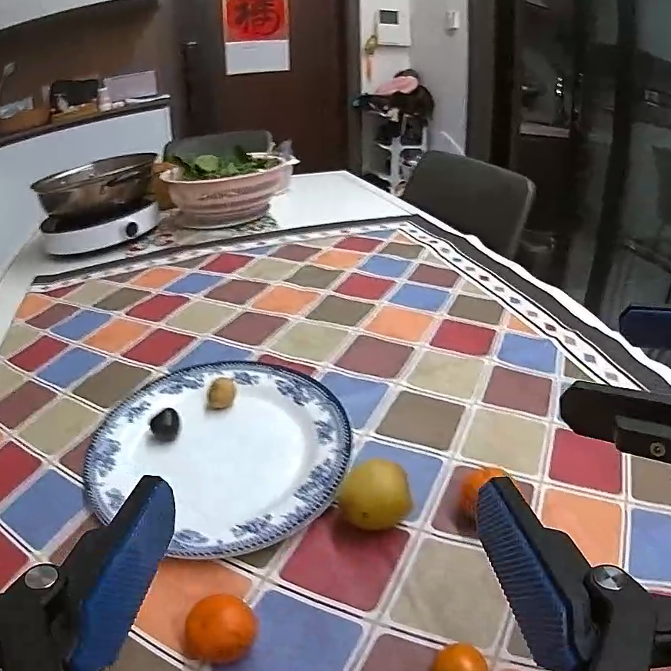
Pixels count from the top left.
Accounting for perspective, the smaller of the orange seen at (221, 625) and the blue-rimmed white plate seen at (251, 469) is the orange.
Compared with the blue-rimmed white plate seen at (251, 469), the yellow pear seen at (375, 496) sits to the right in the photo.
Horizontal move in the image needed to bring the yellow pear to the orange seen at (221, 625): left.
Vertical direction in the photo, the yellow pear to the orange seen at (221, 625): down.
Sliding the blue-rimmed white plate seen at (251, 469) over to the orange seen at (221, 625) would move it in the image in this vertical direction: down.
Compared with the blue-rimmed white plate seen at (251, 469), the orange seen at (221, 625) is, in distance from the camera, closer.
